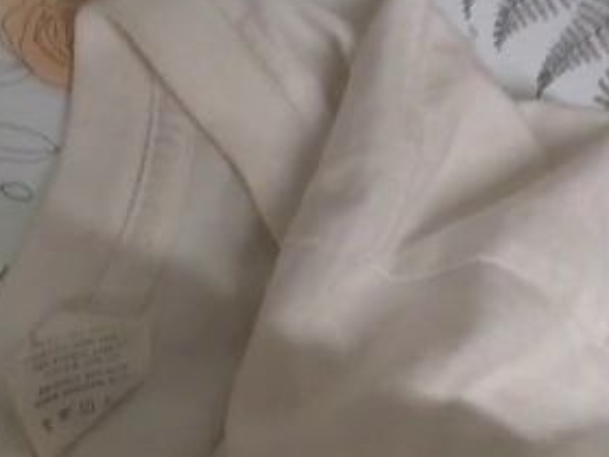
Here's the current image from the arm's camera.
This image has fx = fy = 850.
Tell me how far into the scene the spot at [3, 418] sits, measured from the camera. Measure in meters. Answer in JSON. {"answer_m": 0.166}
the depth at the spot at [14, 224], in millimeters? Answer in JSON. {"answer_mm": 180}
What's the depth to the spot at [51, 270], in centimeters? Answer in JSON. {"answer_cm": 18.0}
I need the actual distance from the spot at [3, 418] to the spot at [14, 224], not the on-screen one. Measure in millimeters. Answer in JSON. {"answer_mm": 41}
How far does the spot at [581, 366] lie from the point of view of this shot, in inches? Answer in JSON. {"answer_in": 7.8}
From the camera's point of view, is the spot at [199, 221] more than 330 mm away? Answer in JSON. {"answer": false}
